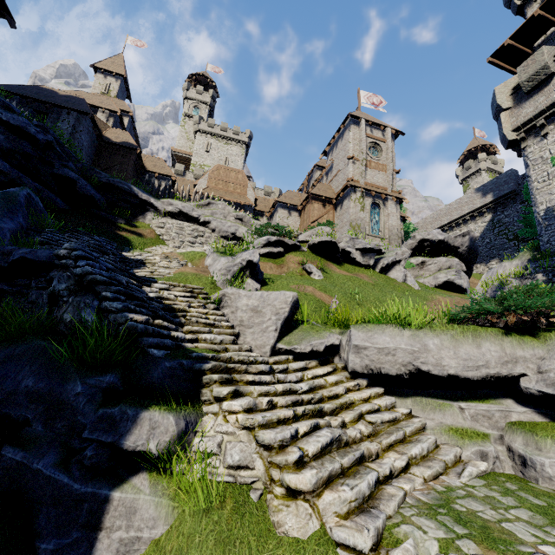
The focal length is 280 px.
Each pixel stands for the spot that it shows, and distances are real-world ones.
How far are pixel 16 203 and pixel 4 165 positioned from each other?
17.9 feet

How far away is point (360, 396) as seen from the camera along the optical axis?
19.0 feet

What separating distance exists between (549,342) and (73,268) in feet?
32.2

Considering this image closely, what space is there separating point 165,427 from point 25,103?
29.4 metres

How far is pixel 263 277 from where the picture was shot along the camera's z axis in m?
11.5

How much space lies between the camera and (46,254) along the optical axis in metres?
6.30

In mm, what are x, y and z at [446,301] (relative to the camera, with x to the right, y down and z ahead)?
(9141, 1292, 15039)

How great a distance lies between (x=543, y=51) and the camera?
1488 cm

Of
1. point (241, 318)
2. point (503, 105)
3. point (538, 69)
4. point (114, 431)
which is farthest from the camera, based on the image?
point (503, 105)

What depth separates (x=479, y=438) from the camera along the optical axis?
17.0ft

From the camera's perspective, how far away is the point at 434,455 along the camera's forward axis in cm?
483

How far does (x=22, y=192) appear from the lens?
33.4ft

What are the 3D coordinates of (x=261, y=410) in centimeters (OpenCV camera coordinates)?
(-25, 206, 429)

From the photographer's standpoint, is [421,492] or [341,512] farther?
[421,492]

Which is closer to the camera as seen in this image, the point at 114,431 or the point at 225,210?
the point at 114,431

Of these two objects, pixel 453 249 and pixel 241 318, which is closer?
pixel 241 318

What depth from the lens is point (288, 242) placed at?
1501 centimetres

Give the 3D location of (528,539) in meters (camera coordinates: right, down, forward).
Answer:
(2.64, 2.76, 2.92)

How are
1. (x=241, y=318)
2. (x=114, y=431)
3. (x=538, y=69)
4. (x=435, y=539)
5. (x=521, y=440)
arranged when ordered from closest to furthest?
(x=435, y=539) < (x=114, y=431) < (x=521, y=440) < (x=241, y=318) < (x=538, y=69)

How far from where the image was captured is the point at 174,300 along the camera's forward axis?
7.75 m

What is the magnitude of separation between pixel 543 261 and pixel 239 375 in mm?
16189

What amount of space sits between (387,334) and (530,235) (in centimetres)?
2456

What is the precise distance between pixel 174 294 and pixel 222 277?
2316mm
